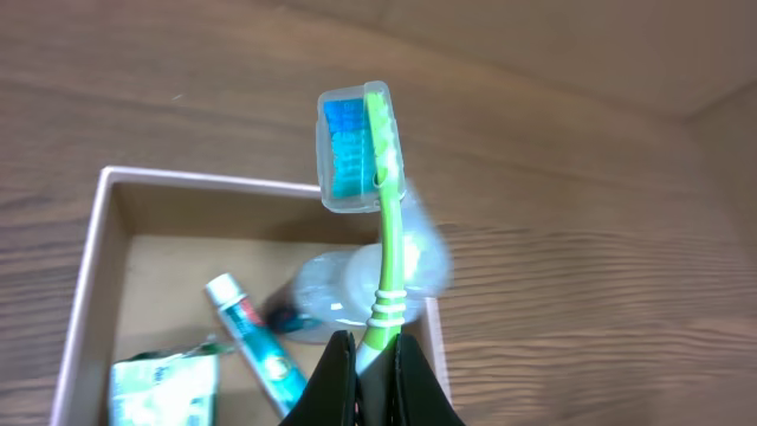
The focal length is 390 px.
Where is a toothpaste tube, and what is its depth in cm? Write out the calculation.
Position in the image: (282, 379)
Edges: (243, 351), (271, 334)
Apparent size = √((271 − 243)² + (351 − 334)²) = 33 px
Physical size ≈ 2.2 cm
Depth = focal length × physical size ÷ apparent size = 390 × 2.2 ÷ 33 = 26.0 cm
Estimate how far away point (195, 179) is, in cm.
21.0
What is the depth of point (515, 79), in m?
0.55
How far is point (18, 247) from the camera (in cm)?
24.6
